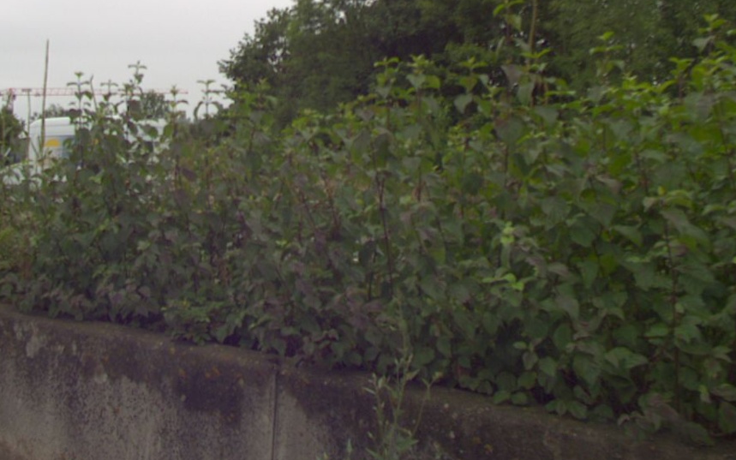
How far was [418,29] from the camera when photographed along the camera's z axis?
3385 cm

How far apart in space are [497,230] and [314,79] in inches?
1557

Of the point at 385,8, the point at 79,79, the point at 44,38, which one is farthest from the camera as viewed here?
the point at 385,8

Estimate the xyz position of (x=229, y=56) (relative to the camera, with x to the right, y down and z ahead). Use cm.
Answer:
(-698, -857, 4281)

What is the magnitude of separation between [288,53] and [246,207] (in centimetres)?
4057

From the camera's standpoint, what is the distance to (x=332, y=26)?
35461mm

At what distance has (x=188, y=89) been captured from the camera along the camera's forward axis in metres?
3.46

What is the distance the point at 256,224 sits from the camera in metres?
3.61

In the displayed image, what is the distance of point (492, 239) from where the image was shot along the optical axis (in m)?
3.94

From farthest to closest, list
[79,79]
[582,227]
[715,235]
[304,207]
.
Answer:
[79,79] → [304,207] → [582,227] → [715,235]

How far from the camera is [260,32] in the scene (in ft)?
138

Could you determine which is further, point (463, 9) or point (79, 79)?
point (463, 9)

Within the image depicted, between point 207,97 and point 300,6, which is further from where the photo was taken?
point 300,6

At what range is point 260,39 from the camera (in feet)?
140

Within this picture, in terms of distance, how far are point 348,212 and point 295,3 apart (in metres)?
36.0

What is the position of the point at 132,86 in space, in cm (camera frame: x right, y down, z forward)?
(-101, -60, 358)

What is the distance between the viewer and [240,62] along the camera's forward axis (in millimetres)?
42758

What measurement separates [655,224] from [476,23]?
3106cm

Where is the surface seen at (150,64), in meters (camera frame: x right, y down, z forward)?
(-0.95, -0.71, 3.66)

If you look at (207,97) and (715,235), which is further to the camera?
(207,97)

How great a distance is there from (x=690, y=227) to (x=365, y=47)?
34.6 metres

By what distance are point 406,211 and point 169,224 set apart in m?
1.31

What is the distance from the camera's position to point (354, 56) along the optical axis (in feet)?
120
